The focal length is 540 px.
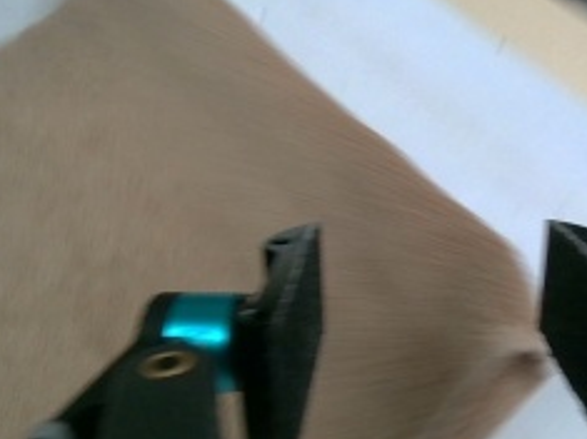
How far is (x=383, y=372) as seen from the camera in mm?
210

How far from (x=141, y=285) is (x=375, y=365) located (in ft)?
0.377

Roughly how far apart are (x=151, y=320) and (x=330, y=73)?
0.260 meters

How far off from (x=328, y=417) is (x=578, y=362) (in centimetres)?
13.9

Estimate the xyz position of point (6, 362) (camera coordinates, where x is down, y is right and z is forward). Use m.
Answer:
(0.062, -0.121, 0.248)

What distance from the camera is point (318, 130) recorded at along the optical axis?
275 millimetres

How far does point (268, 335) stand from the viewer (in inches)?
2.98

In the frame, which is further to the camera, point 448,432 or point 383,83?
point 383,83

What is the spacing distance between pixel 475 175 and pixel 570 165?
0.049 metres

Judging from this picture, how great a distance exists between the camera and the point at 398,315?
218 mm

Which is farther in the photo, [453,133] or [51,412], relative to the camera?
[453,133]

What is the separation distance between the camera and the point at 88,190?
0.972ft

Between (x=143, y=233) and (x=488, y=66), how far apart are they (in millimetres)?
209

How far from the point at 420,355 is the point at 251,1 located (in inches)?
10.23

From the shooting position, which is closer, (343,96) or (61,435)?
(61,435)

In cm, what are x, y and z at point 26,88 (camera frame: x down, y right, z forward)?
(-7.5, -15.2, 34.5)

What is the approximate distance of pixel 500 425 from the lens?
7.25 inches

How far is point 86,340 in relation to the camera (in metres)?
0.248

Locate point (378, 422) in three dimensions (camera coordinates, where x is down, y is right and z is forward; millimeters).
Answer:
(78, 33, 202)

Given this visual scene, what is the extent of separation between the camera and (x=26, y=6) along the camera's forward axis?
389mm

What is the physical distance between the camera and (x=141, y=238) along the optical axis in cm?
27.5

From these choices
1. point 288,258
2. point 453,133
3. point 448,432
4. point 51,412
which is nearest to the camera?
point 288,258

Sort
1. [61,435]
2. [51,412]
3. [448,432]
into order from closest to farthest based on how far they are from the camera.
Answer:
[61,435]
[448,432]
[51,412]
